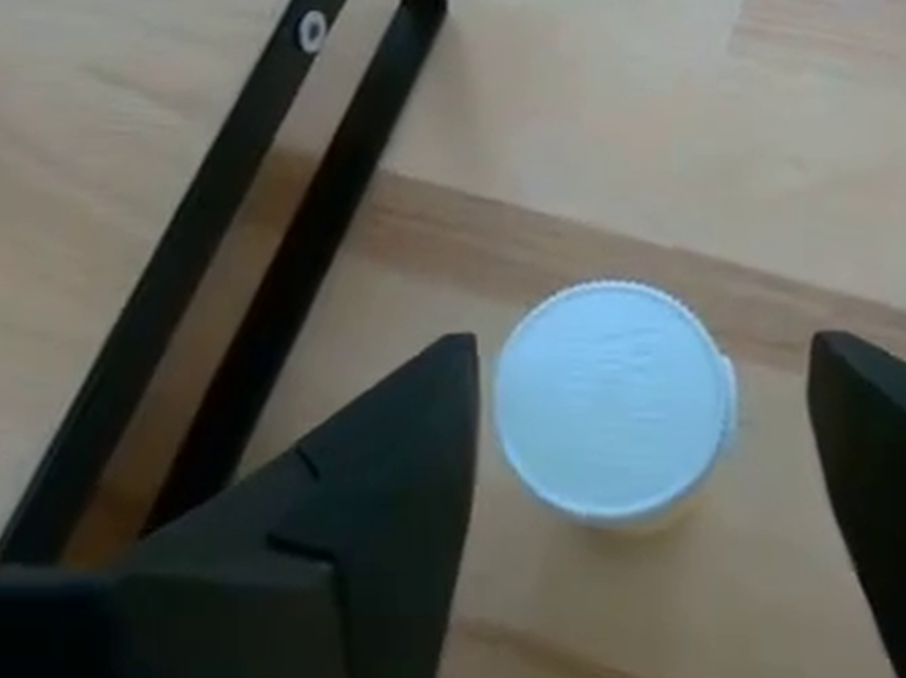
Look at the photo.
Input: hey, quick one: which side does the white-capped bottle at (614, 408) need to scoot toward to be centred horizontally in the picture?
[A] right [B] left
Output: B
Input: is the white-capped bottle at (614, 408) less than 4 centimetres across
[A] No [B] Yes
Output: B
